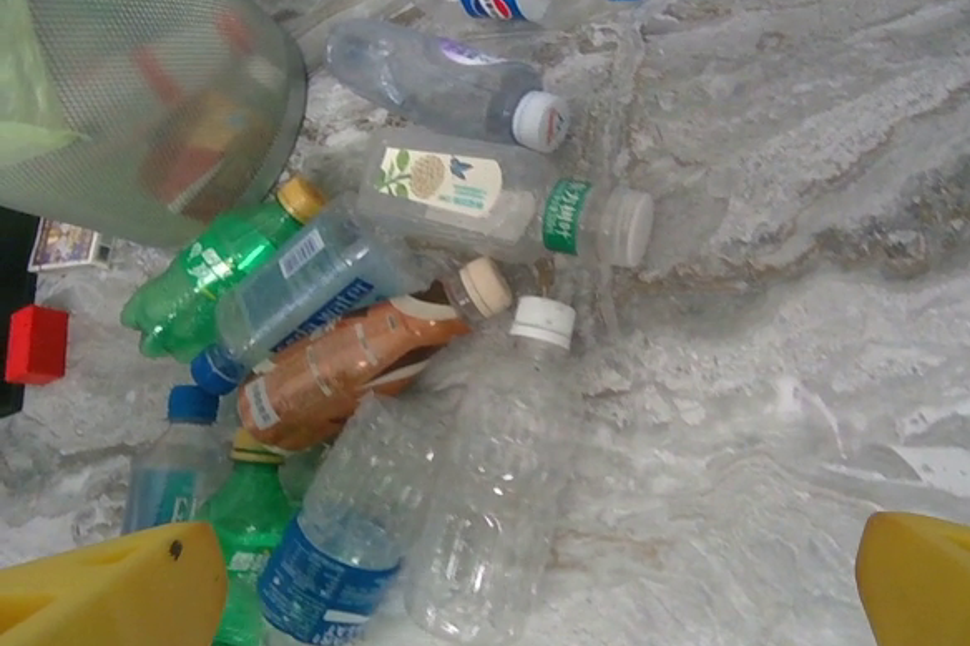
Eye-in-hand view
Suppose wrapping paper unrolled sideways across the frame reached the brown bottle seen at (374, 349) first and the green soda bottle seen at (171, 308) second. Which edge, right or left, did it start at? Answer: right
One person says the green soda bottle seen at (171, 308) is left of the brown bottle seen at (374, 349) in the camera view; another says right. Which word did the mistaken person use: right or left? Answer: right
